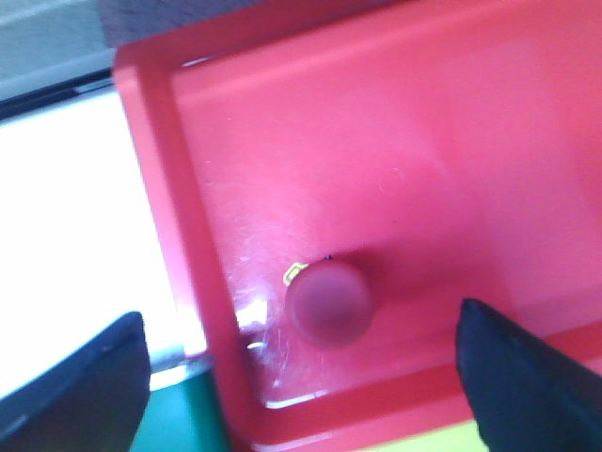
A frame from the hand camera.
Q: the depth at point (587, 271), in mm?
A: 261 millimeters
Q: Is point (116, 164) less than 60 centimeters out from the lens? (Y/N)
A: Y
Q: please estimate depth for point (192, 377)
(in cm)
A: 20.3 centimeters
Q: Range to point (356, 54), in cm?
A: 28.2 centimeters
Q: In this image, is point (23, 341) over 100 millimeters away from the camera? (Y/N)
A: Y
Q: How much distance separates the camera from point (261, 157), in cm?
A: 28.1 centimeters
